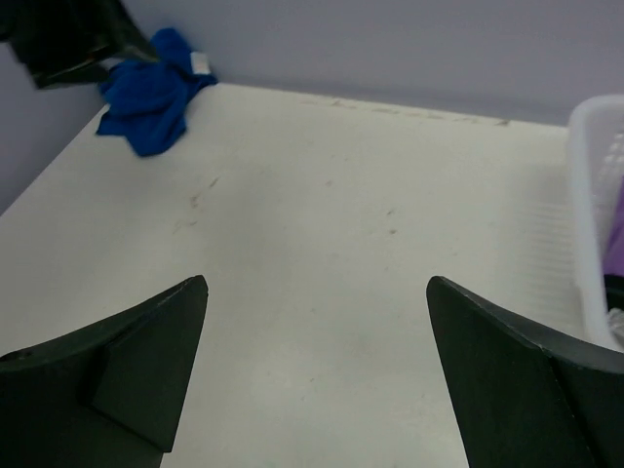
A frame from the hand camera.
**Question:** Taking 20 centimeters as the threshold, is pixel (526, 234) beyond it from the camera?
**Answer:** yes

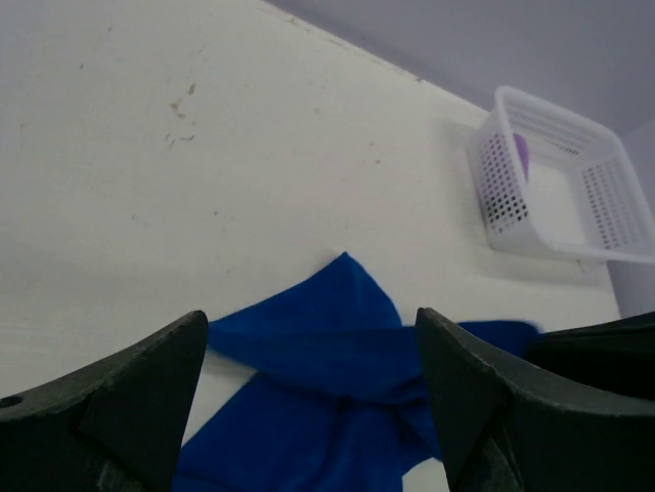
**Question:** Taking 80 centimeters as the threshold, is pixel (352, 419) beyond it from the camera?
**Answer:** no

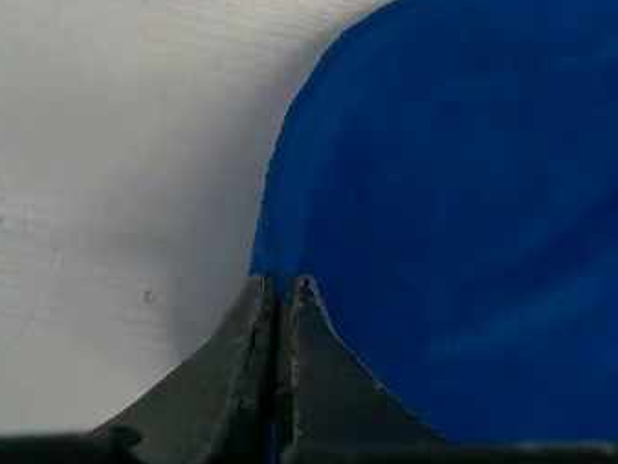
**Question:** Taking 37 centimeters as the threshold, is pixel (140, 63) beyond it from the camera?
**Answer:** no

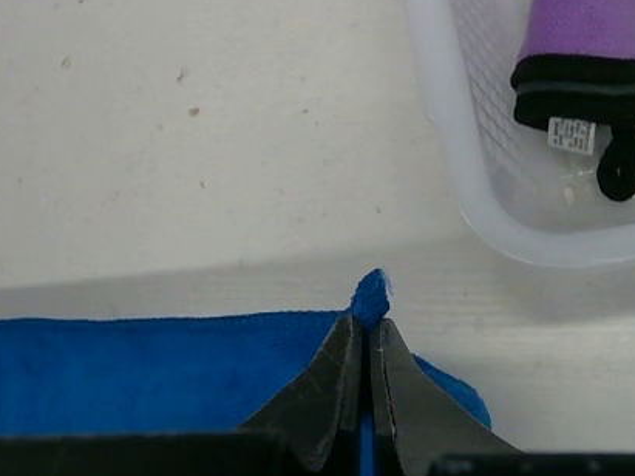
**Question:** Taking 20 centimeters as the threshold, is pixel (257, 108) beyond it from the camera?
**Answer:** yes

